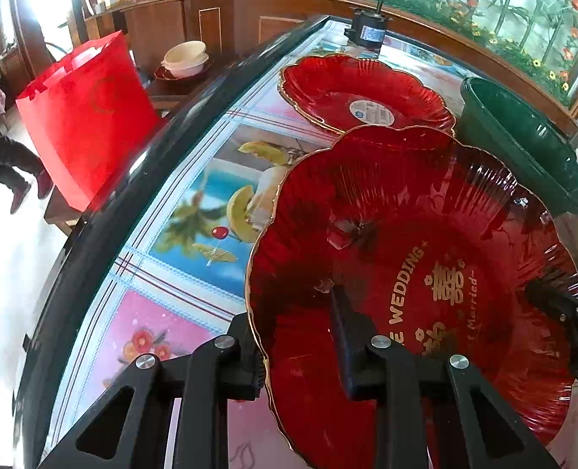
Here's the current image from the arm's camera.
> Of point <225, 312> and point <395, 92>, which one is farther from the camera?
point <395, 92>
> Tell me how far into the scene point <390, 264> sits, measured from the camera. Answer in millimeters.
140
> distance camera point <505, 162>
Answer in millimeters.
137
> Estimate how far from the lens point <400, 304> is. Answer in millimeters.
129
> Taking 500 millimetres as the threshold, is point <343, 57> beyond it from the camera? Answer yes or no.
No.
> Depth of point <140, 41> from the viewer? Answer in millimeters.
932
